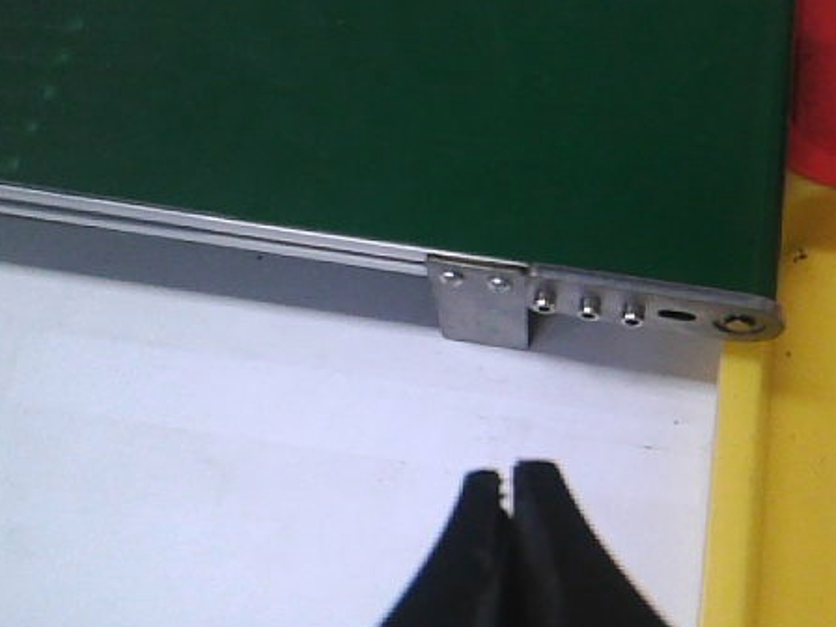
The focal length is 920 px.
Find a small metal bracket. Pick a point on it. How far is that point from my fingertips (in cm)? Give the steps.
Where the fingertips would meet: at (527, 540), depth ≈ 11.7 cm
Small metal bracket: at (478, 295), depth ≈ 30.6 cm
Ahead = object depth - fingertip depth = 30.6 - 11.7 = 18.9 cm
Right of the fingertips ≈ -1.1 cm
Down from the fingertips ≈ -3.0 cm
Distance = √(ahead² + right² + down²) = √(18.9² + (-1.1)² + (-3.0)²) = 19.2 cm
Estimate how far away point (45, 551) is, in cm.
32.4
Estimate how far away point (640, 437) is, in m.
0.333
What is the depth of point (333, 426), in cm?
33.9
